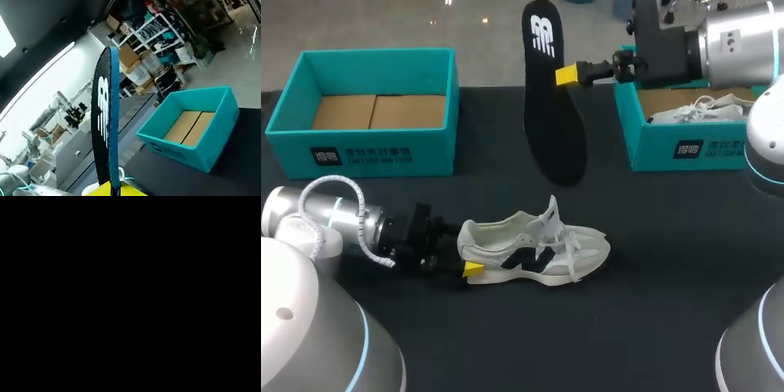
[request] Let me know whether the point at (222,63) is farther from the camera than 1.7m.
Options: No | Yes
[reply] Yes
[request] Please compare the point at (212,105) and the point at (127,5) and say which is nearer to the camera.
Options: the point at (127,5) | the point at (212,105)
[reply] the point at (212,105)
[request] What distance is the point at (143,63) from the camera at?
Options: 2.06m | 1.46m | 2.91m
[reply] 2.91m
